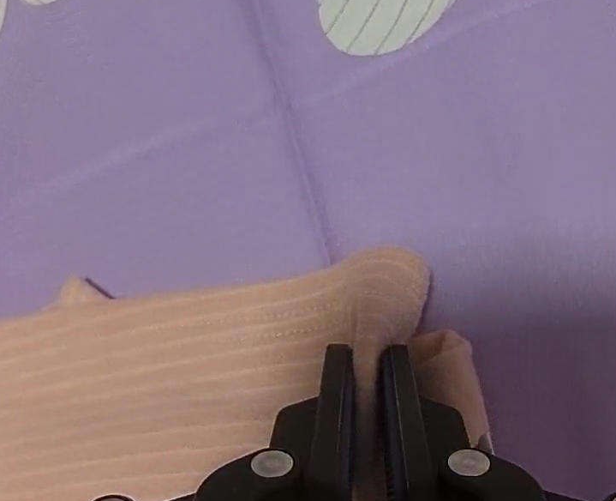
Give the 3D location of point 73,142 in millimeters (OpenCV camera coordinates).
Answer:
(-93, -41, 192)

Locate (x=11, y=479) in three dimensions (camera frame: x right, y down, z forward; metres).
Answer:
(-0.087, 0.066, 0.125)

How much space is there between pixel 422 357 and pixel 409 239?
0.102ft

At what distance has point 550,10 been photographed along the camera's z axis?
14.4cm

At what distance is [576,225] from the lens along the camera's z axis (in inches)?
4.68

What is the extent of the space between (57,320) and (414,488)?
12.1 centimetres

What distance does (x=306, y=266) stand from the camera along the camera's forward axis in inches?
5.49

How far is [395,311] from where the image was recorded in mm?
124

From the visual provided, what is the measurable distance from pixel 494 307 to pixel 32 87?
0.717 ft

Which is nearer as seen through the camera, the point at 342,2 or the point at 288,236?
the point at 288,236

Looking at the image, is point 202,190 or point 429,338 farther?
point 202,190

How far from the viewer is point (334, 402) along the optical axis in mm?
94

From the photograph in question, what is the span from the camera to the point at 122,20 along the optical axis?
8.31 inches

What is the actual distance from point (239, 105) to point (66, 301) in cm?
8.5

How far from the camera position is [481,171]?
0.13 m

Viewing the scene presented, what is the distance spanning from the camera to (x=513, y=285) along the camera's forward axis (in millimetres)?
119

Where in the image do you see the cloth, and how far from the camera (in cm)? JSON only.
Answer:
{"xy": [43, 395], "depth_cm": 13.6}

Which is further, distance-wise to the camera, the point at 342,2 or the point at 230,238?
the point at 342,2
